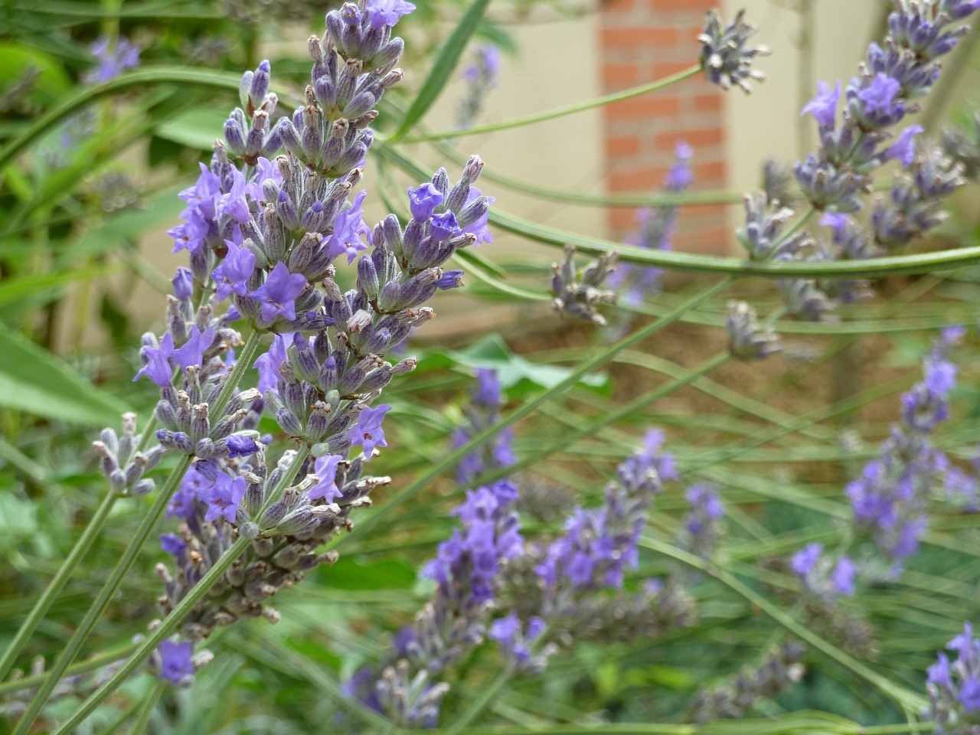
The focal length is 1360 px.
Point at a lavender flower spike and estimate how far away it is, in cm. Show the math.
Position in the image: (729, 52)
Edges: (713, 10), (746, 93)
Apparent size = √((746 - 713)² + (93 - 10)²) = 89 px
Real size ≈ 2.6 cm
Depth = focal length × real size / apparent size = 1360 × 2.6 / 89 = 39.7 cm
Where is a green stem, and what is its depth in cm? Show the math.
Position in the image: (535, 405)
Edges: (347, 537), (729, 279)
Apparent size = √((729 - 347)² + (537 - 279)²) = 461 px
Real size ≈ 12.3 cm
Depth = focal length × real size / apparent size = 1360 × 12.3 / 461 = 36.3 cm
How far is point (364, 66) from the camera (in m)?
0.281
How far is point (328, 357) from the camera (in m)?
0.276
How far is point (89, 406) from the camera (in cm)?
40.0
